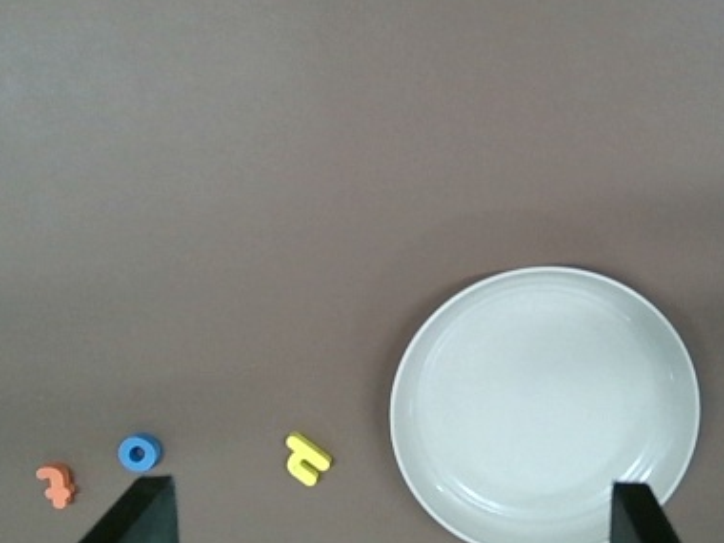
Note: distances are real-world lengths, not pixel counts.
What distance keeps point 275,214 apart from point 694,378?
0.936ft

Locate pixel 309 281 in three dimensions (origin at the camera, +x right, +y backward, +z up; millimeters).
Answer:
(-33, -488, -6)

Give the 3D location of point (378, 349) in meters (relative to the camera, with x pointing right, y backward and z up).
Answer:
(0.012, -0.492, -0.051)

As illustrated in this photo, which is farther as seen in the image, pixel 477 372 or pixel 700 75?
pixel 477 372

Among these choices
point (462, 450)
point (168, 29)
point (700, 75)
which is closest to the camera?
point (700, 75)

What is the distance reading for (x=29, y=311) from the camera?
0.514m

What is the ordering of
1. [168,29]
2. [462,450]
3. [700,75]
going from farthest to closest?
1. [462,450]
2. [168,29]
3. [700,75]

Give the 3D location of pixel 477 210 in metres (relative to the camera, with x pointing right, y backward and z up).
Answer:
(0.074, -0.465, 0.039)

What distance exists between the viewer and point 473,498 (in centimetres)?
50.0

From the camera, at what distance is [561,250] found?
464mm

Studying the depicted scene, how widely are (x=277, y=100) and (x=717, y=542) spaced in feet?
1.379

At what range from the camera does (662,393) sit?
1.534 feet

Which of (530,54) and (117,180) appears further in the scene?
(117,180)

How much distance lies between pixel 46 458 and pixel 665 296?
1.414ft

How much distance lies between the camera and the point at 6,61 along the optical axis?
18.88 inches

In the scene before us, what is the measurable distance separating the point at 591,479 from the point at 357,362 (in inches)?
6.97

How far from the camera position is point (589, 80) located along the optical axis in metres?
0.439

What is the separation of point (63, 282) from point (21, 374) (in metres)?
0.071

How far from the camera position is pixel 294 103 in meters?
0.464

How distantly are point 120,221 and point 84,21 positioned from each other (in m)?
0.126

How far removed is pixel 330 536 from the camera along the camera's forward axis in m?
0.525

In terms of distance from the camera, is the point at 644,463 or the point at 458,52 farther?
the point at 644,463

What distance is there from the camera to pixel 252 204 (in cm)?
48.1
